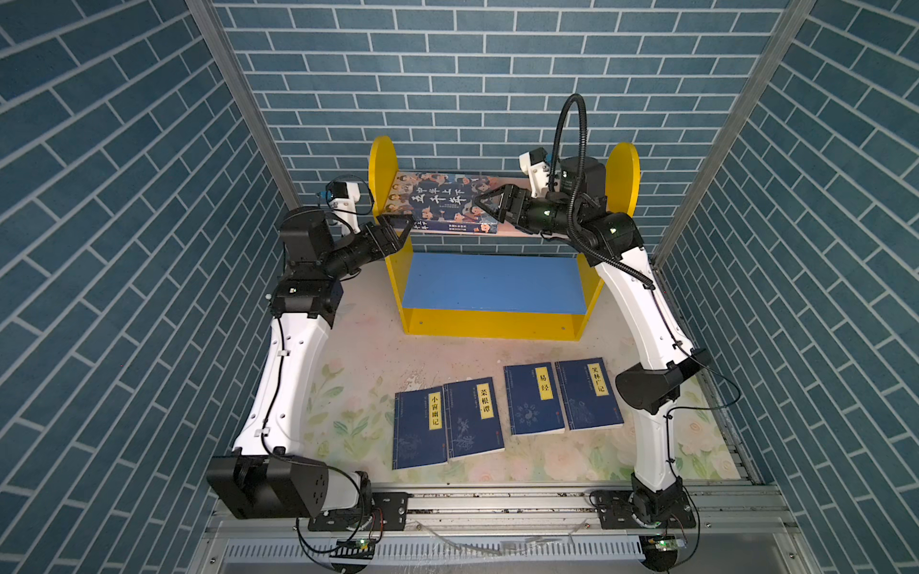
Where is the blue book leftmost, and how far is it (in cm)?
(420, 414), 88.2 cm
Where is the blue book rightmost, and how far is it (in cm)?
(589, 400), 90.7 cm
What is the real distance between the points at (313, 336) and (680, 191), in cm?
110.3
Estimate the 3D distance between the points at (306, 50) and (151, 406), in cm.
78.8
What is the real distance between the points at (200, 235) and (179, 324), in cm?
18.8
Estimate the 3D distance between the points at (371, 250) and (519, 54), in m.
0.57
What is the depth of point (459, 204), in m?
0.74
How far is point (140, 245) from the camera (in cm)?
59.2
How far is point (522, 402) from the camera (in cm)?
90.3
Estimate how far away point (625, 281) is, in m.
0.52
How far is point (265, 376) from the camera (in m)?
0.44
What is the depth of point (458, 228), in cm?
71.8
